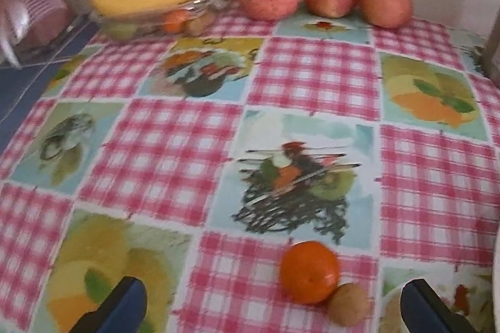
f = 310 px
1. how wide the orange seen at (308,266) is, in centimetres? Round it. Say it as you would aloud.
three centimetres
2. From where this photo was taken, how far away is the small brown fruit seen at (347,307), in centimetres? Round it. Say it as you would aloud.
sixteen centimetres
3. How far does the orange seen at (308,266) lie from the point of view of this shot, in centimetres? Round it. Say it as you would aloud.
seventeen centimetres
